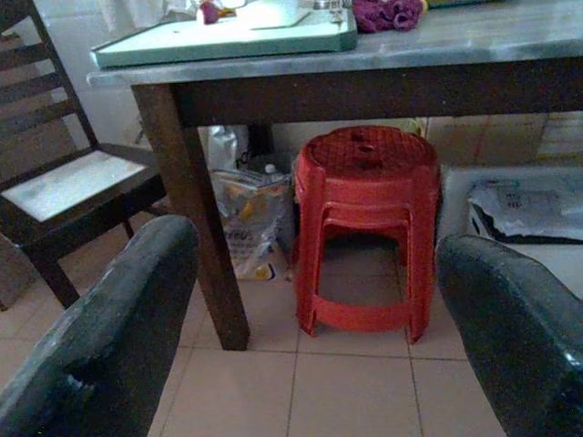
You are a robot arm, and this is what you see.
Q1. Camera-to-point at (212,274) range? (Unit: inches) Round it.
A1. 31

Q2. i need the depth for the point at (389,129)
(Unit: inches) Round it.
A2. 34

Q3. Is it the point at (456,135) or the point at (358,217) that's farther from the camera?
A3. point at (456,135)

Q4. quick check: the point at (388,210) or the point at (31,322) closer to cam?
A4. point at (388,210)

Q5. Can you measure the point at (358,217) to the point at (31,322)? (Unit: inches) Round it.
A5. 40

